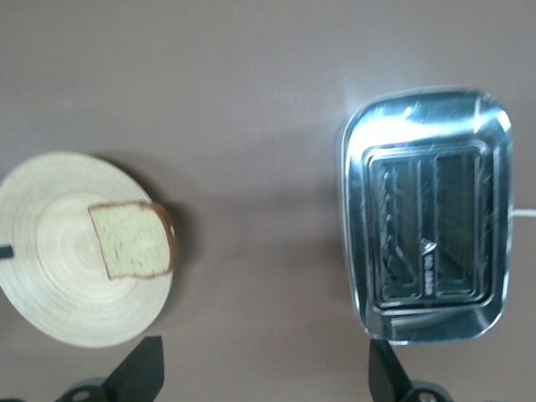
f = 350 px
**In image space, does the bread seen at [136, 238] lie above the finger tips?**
Yes.

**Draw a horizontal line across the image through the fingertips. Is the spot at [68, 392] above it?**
No.

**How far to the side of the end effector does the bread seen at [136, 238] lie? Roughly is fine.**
22cm left, roughly.

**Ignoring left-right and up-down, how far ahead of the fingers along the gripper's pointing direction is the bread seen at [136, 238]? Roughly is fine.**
The bread seen at [136, 238]: 37cm.

